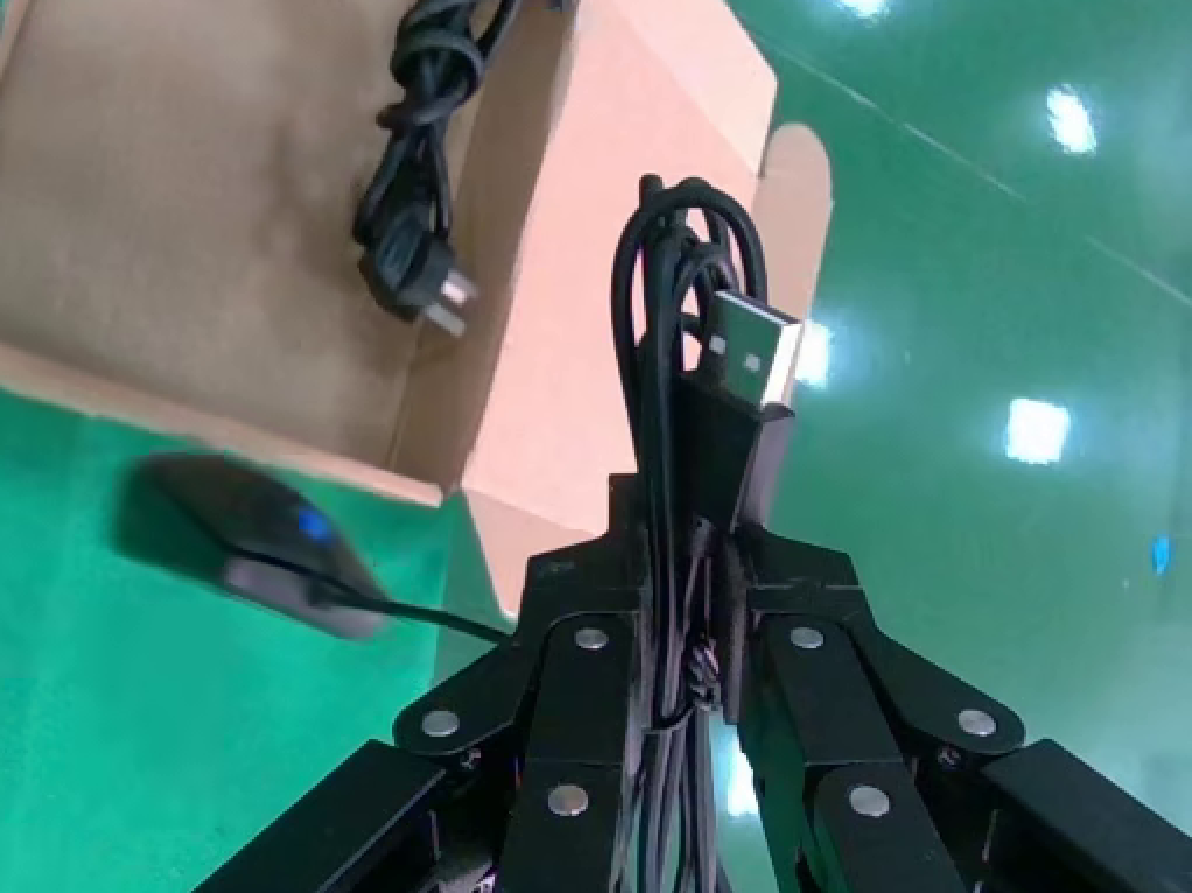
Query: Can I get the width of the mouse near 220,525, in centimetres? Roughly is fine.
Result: 5 cm.
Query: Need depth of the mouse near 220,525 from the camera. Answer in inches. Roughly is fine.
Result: 14 in.
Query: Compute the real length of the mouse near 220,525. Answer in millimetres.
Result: 98 mm.
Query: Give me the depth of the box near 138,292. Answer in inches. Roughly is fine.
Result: 14 in.
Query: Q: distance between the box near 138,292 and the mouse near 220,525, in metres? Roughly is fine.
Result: 0.09 m.
